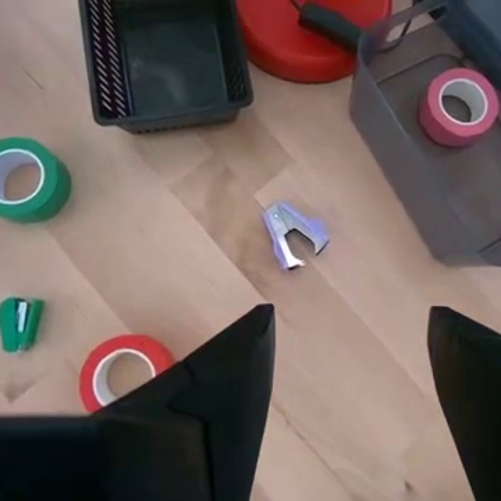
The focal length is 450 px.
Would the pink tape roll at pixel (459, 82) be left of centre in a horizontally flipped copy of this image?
yes

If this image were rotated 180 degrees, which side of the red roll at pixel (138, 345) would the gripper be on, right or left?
left

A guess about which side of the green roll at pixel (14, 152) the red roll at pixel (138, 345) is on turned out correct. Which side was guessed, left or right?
right

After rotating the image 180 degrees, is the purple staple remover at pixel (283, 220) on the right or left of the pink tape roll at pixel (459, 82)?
right

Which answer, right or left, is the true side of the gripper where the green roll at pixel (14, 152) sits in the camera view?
left

